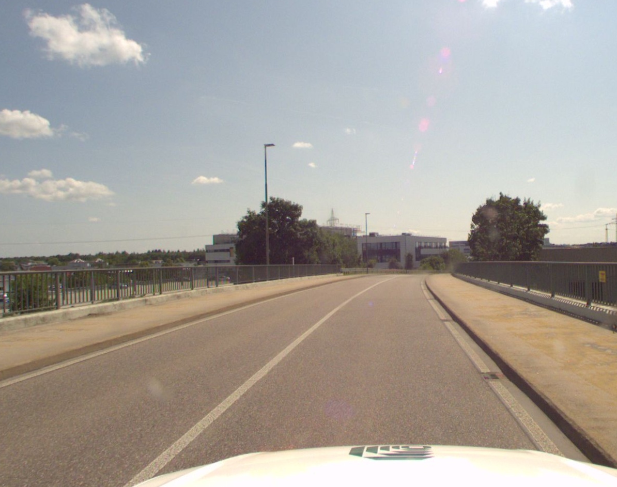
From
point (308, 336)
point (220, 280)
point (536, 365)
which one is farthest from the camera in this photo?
point (220, 280)

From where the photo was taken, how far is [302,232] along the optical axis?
167 feet

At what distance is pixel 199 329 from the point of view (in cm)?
1126

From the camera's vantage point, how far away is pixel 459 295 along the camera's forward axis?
17265 mm

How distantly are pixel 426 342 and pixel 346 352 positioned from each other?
5.49 feet

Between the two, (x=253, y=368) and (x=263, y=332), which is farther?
(x=263, y=332)

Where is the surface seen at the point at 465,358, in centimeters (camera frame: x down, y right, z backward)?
(169, 234, -713)

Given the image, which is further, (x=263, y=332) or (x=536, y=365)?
(x=263, y=332)

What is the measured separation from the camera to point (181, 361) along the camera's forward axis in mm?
7766

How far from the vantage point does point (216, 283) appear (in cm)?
2225

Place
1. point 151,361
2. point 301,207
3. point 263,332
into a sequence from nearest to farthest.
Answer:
point 151,361 → point 263,332 → point 301,207

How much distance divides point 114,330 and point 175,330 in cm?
121

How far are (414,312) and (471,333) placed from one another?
4.24 meters

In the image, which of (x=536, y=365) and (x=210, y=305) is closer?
(x=536, y=365)

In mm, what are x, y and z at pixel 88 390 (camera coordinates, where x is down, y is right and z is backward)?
(1696, -2494, -6232)

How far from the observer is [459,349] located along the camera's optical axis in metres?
7.89

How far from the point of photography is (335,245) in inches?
2377

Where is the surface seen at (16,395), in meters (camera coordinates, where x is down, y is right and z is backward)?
(1.70, -3.21, -6.16)

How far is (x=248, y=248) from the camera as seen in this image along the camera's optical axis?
165 feet

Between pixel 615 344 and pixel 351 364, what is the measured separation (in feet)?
12.7

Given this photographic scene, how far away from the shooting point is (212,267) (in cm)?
2183

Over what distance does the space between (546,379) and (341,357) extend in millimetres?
3161

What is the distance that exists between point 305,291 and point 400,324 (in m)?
14.0
